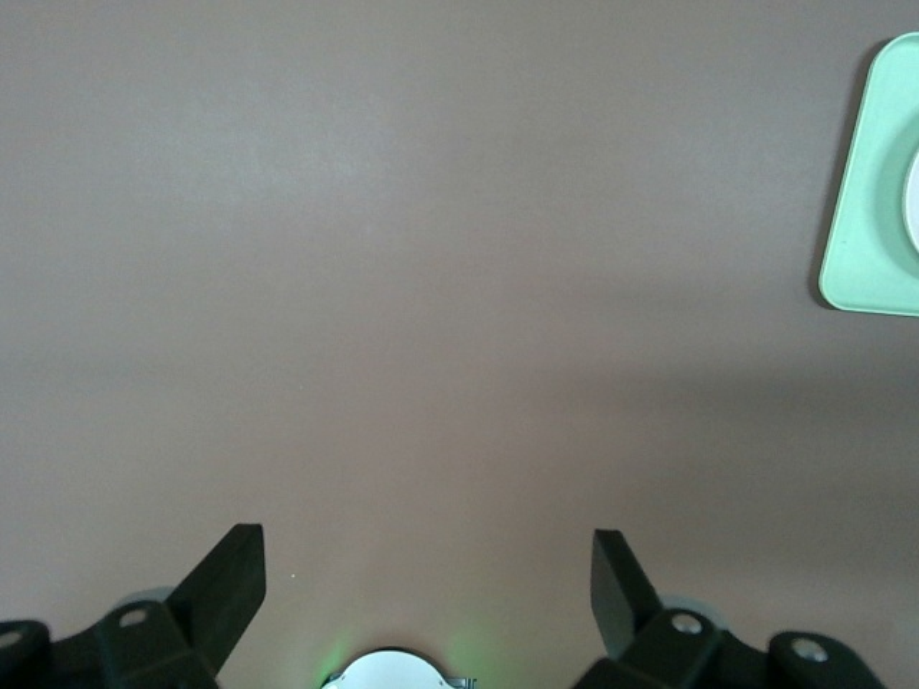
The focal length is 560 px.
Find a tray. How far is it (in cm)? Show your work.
Pixel: (869, 273)
Opposite edges: (869, 72), (869, 310)
Apparent span = 310 − 72 = 238 px
Physical span ≈ 23.6 cm
Distance = focal length × physical span / apparent span = 560 × 23.6 / 238 = 55.5 cm
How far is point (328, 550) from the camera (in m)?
0.66
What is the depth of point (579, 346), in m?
0.60
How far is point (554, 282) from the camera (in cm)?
58.9
